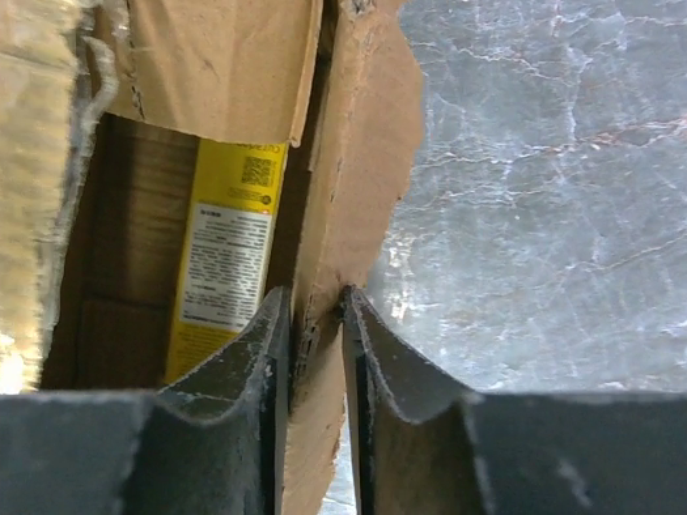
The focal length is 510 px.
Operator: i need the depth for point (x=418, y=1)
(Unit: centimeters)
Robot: 24.1cm
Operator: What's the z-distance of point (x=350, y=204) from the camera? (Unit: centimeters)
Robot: 13.8cm
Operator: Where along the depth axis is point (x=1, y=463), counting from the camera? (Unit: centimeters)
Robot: 3.1cm
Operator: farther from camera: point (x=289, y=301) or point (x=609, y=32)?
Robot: point (x=609, y=32)
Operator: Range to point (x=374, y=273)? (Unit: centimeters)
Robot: 26.3cm
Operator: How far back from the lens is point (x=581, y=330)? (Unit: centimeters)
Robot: 27.0cm
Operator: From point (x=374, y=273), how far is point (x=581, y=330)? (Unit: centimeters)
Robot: 11.1cm
